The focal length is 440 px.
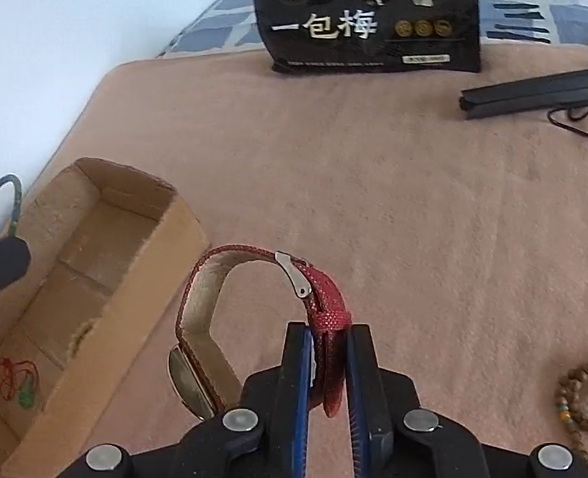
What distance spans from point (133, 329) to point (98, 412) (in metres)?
0.07

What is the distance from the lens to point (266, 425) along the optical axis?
7.6 centimetres

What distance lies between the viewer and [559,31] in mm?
424

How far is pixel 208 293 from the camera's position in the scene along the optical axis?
153mm

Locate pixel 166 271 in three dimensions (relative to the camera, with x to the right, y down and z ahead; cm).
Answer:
(-9.6, 2.4, 31.9)

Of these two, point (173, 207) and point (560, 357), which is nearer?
point (560, 357)

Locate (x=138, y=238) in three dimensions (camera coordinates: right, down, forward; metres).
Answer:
(-0.140, 0.000, 0.380)

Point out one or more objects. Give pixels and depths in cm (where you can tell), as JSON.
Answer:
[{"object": "red cord pendant", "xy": [16, 384]}, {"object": "box", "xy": [173, 223], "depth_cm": 31.2}, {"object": "wristwatch", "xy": [238, 294], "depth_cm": 32.3}]

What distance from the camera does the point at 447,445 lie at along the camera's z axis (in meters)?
0.07

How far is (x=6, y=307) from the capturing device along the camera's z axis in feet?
1.18

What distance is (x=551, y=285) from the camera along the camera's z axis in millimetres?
252

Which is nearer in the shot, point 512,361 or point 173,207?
point 512,361

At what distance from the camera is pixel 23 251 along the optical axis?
16.2 cm

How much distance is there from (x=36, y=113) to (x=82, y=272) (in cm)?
28.9

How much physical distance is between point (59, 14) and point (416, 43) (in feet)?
1.60

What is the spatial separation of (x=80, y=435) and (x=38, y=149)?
0.42m

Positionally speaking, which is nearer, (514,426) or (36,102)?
(514,426)

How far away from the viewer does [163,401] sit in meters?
0.29
